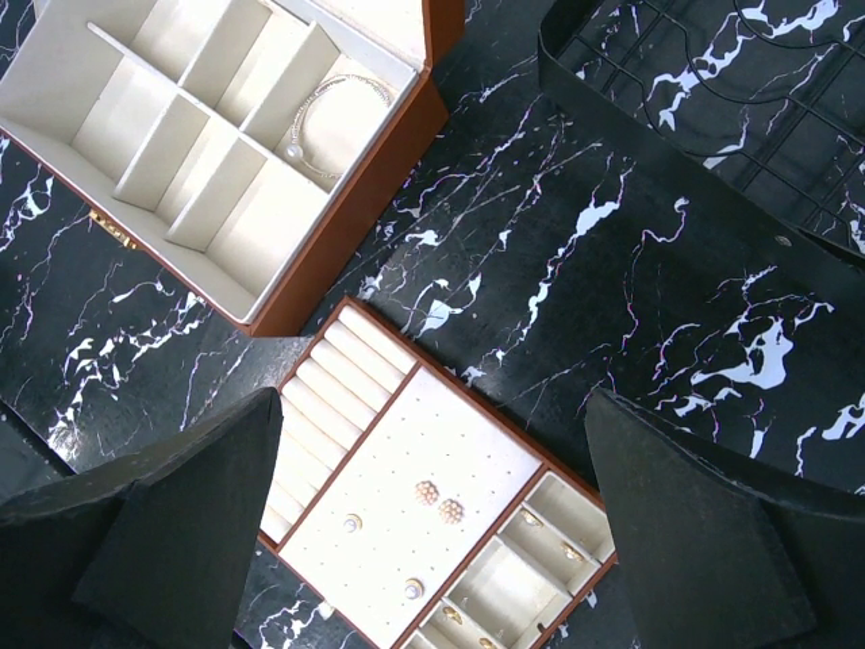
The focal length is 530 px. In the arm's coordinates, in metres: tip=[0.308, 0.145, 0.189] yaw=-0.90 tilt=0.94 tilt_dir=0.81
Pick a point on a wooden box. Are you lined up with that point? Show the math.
Wooden box: at (380, 425)
Spot straight below the gripper: (489, 377)
Gap right in the picture ≈ -0.062 m
Gap up in the picture ≈ -0.027 m
Picture right, in the arm's axes = (cos(yaw), sin(yaw)) = (cos(-0.90), sin(-0.90)) = (0.622, -0.783)
Picture up, in the arm's axes = (-sin(yaw), cos(yaw)) = (0.783, 0.622)
Move = gap right · picture right + gap up · picture up = -0.062 · (0.622, -0.783) + (-0.027) · (0.783, 0.622) = (-0.060, 0.032) m
New position = tip + move = (0.308, 0.145) + (-0.060, 0.032) = (0.248, 0.177) m
Distance to move = √((-0.060)² + 0.032²) = 0.068 m
Lined up (within 0.02 m)? 0.068 ≥ 0.02, so no
